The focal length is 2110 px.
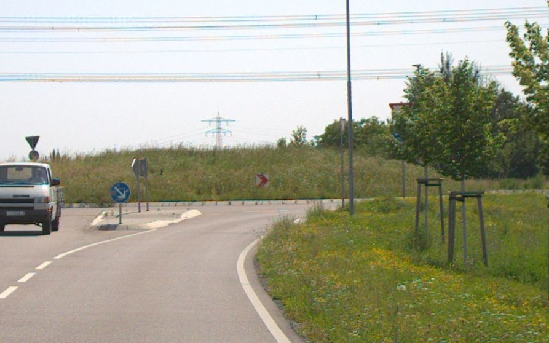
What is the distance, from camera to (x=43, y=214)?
56230 millimetres

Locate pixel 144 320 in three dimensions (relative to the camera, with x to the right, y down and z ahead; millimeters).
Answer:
(-1371, 1564, 22213)

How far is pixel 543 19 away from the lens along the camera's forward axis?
88.1ft

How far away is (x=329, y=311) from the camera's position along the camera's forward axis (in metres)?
23.5

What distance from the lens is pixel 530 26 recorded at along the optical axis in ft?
87.4

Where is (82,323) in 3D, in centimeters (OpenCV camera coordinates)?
(-197, 155, 2151)

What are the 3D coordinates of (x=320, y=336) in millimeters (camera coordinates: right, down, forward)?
(444, 1573, 20236)

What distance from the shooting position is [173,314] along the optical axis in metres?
23.3

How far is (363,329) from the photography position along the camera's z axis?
19.1 metres

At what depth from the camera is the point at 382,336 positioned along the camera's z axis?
17960mm

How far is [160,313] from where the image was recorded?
76.4 feet

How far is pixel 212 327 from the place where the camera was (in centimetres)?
2118
